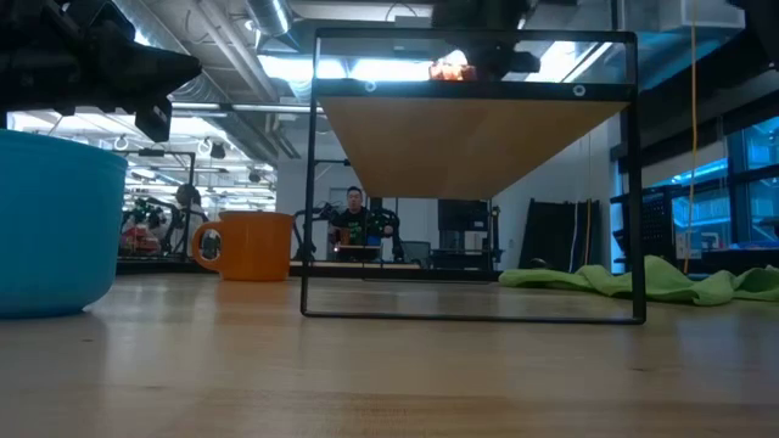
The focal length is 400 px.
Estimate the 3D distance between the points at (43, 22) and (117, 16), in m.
0.131
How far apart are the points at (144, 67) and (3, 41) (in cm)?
15.1
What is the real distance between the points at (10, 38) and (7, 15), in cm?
2.1
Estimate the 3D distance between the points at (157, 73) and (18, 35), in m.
0.147
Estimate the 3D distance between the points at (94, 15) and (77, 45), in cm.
5.8
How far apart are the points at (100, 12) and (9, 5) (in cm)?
7.5
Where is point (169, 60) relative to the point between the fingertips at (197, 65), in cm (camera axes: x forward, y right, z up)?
-1.2, -2.1, 0.0
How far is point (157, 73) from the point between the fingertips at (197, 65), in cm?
3.7
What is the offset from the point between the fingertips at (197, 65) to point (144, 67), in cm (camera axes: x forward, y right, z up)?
-2.2, -3.9, -1.1
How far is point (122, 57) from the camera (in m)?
0.374
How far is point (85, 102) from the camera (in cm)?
38.8
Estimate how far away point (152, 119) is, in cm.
46.0
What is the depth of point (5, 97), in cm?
37.1
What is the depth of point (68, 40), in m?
0.336
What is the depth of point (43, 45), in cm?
31.3
